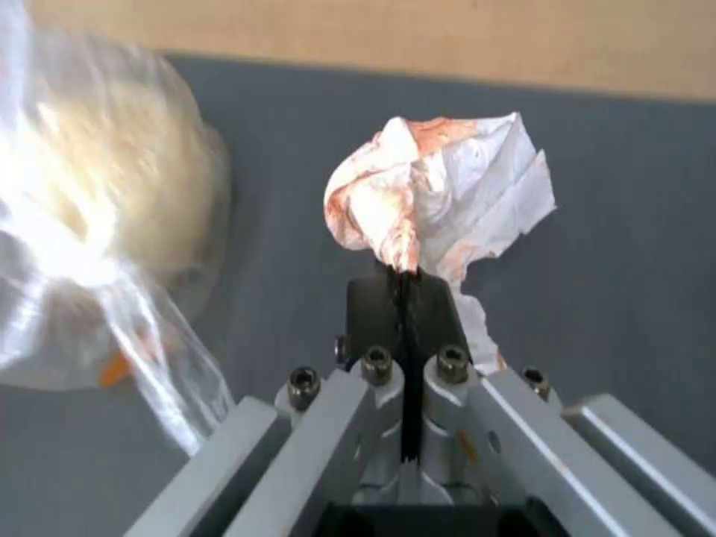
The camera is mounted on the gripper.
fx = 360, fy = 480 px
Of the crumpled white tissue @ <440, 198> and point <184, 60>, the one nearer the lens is the crumpled white tissue @ <440, 198>.
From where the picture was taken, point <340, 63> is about 217 millimetres away.
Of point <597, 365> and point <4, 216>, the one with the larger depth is point <597, 365>.
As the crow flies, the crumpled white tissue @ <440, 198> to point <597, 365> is 82 millimetres.
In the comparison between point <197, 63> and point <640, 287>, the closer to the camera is point <640, 287>.
